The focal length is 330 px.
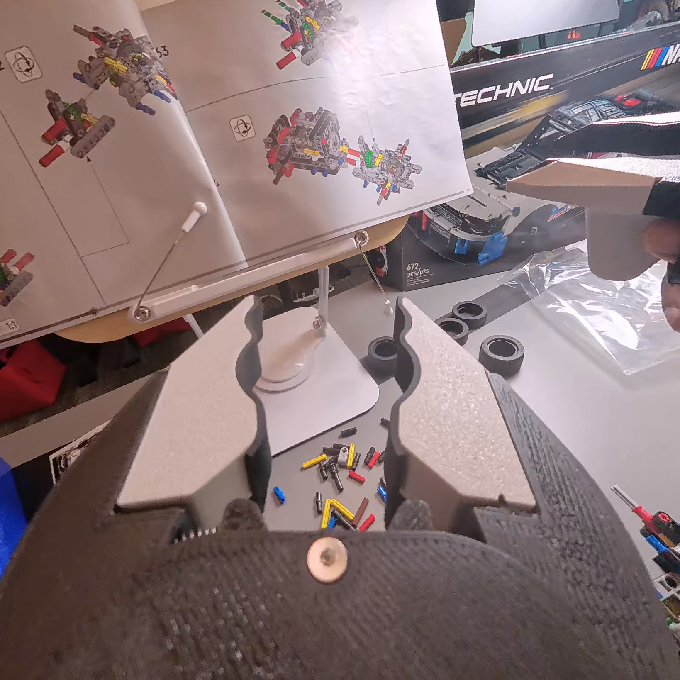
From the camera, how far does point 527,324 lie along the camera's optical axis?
1.391ft

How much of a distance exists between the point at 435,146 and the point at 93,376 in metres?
1.882

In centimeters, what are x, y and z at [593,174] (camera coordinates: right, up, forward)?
(11.7, 7.8, 15.6)

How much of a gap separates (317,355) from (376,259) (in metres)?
0.195

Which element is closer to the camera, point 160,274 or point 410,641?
point 410,641

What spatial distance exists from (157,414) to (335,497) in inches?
9.80

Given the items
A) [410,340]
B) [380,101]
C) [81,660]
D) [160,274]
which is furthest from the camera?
[380,101]

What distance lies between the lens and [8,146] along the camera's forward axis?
20.5cm

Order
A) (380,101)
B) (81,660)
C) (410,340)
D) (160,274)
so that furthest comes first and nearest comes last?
(380,101) → (160,274) → (410,340) → (81,660)

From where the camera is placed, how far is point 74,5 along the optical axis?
19.9cm

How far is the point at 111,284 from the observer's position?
239 millimetres

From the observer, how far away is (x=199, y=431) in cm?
7.5

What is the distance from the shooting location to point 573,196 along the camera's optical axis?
0.165 meters

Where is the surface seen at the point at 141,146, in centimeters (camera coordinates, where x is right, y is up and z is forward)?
(-14.0, 13.7, 22.7)

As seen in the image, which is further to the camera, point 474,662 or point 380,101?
point 380,101

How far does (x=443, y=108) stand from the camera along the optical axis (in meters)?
0.322

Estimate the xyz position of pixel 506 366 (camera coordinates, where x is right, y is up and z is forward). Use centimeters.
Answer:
(17.6, -2.7, 36.0)

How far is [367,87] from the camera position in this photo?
11.20 inches

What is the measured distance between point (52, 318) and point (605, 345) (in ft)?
1.658

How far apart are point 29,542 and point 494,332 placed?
1.456 feet

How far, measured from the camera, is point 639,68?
0.378 m

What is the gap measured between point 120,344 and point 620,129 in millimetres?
2107

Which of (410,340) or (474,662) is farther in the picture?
(410,340)
